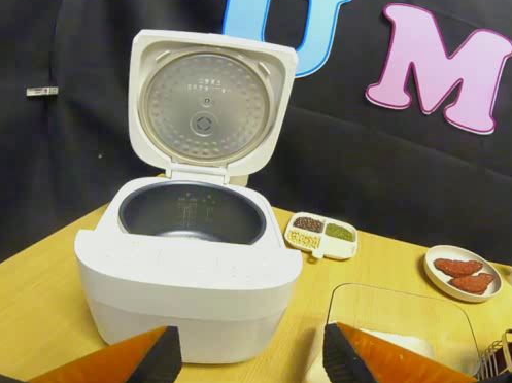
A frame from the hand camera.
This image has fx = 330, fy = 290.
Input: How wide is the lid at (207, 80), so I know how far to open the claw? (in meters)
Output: 0.236 meters
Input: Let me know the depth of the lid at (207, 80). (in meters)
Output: 0.452 meters
